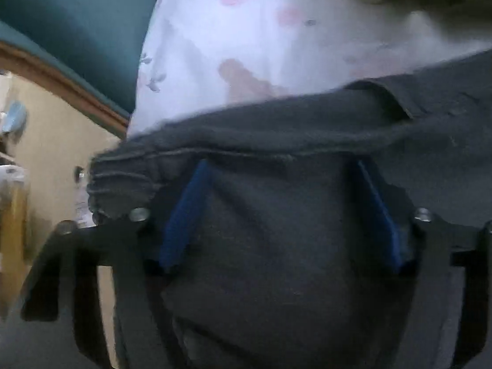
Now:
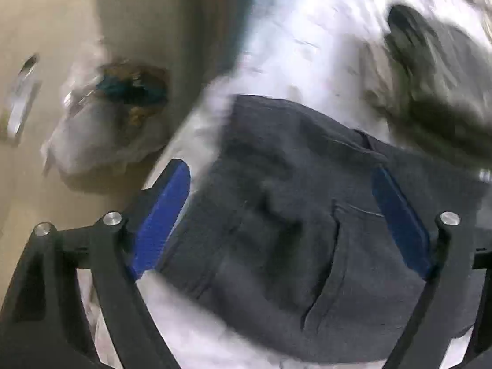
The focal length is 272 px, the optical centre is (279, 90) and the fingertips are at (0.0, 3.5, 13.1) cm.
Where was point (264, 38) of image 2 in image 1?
[162, 24]
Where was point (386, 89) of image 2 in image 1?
out of view
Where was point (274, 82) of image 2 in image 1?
[191, 74]
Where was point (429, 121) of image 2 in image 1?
out of view
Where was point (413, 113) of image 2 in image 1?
out of view
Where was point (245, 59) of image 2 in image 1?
[139, 71]
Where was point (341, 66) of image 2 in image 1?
out of view
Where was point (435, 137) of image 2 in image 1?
out of view
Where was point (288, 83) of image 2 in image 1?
[215, 62]
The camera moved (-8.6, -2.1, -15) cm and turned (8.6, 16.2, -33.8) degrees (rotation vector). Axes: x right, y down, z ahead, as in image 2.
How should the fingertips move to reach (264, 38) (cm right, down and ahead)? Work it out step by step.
In image 1: (162, 24)
Lens distortion: significant, but it mostly cancels in the depth
Corrected for the turn = (162, 24) rotated by (-8.6, -16.2, 33.8) degrees = (124, -25)
Shift in x = 124 - 264 = -140 px
Pixels from centre = 124 - 279 = -155 px
Depth = (focal length * move right - pixels from centre * move ahead) / shift = (272 * (-8.6) - (-155) * (-15)) / (-140) = (-2339.2 - 2325) / (-140) = -4664.2 / (-140) = 33.3 cm
Right of the camera = (x - centre x) * depth / focal length = (264 - 279) * 33.3 / 272 = -1.8 cm
Down from the camera = (y - centre y) * depth / focal length = (38 - 90) * 33.3 / 272 = -6.4 cm
Offset = (right, down, depth) - fingertips = (-1.8, -6.4, 33.3) - (0.0, 3.5, 13.1) = (-1.8, -9.9, 20.2) cm
Between the fingers? no
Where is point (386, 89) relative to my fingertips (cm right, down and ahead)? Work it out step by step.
In image 1: out of view, so can't triangulate
Estimated depth ~ 33.1 cm
Right of the camera ~ 13.8 cm
Down from the camera ~ -0.2 cm
Offset = (right, down, depth) - fingertips = (13.8, -0.2, 33.1) - (0.0, 3.5, 13.1) = (13.8, -3.7, 20.0) cm
Between the fingers? no
